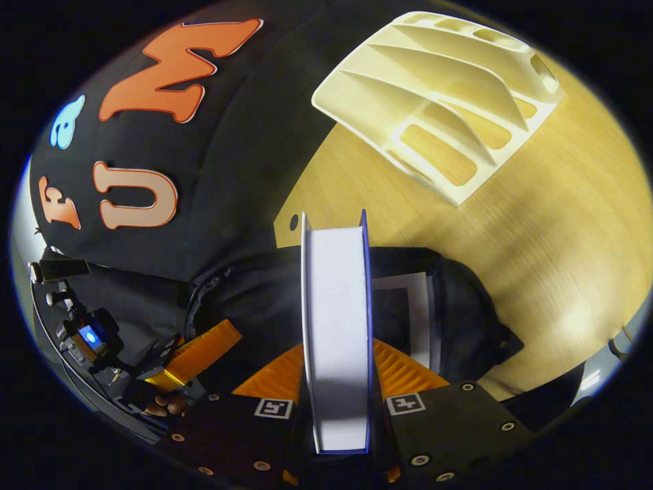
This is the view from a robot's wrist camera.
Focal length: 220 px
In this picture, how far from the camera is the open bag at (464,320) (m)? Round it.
0.19m
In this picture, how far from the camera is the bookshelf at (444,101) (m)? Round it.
0.24m
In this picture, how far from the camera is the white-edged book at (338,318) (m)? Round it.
0.11m
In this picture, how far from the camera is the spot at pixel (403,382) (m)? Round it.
0.08m
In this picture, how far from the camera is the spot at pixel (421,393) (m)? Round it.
0.06m
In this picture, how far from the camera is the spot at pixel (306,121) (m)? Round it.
0.50m
